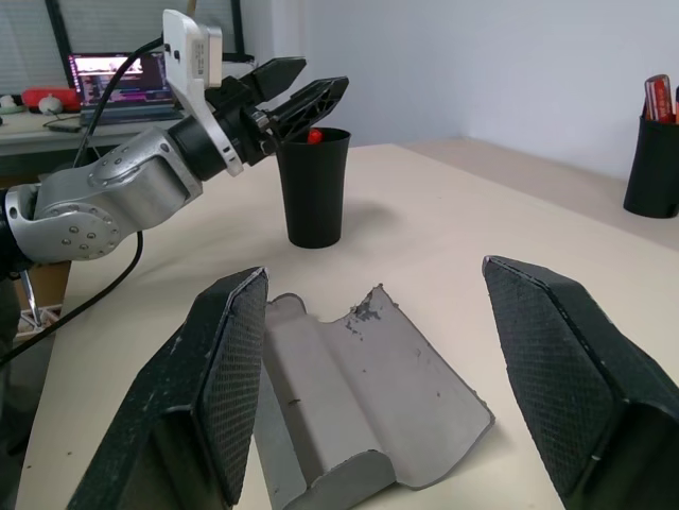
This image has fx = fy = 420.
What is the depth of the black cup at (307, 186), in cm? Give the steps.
Actual size ≈ 6.4 cm
Opposite edges: (281, 184), (343, 190)
Size in the image = √((343 - 281)² + (190 - 184)²) = 62 px
Depth = focal length · actual size / size in the image = 420 · 6.4 / 62 = 43.4 cm
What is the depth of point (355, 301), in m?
0.36
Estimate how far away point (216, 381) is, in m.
0.07
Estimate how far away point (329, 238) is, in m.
0.45
